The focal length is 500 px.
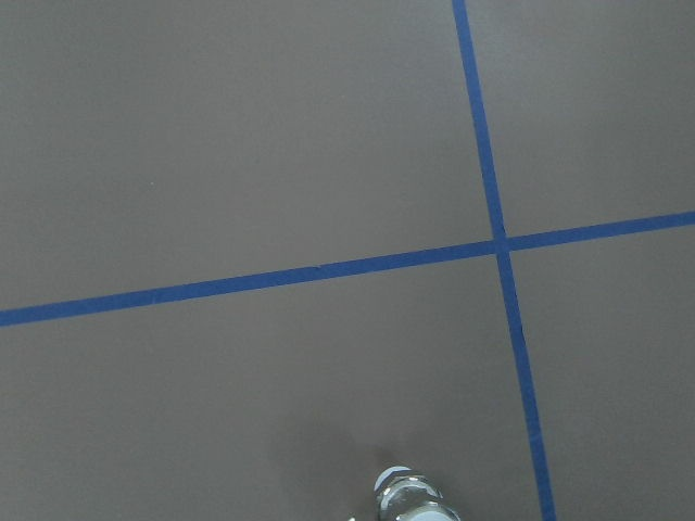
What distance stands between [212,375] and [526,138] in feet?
0.92

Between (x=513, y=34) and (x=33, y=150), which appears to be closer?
(x=33, y=150)

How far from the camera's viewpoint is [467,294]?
358 millimetres

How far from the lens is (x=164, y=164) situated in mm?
340

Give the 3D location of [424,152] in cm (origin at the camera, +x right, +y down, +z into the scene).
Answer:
(5.5, -8.0, 36.4)

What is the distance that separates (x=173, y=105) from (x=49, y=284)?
14.3 cm

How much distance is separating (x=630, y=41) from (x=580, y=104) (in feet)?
0.23

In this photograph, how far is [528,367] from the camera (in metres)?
0.36

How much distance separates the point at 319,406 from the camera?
0.34 meters

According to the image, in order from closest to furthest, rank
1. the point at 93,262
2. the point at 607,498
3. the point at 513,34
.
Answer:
the point at 93,262
the point at 607,498
the point at 513,34

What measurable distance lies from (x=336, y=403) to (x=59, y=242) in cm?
21.0

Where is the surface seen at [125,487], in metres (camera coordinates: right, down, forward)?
(-0.141, 0.143, 0.318)

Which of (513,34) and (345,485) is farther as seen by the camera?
(513,34)

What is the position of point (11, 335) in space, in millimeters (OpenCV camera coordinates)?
(-213, 47, 318)

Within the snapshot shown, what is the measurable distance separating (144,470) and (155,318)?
0.10 metres

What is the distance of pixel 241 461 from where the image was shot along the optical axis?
12.92 inches

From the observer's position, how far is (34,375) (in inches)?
12.52

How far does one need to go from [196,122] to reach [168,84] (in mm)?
32

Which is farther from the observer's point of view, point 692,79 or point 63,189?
point 692,79

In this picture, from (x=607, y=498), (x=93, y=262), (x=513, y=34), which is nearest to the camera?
(x=93, y=262)

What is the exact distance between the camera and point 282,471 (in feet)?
1.09

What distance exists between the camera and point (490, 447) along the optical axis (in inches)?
13.77

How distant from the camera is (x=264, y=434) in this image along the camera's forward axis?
332 mm
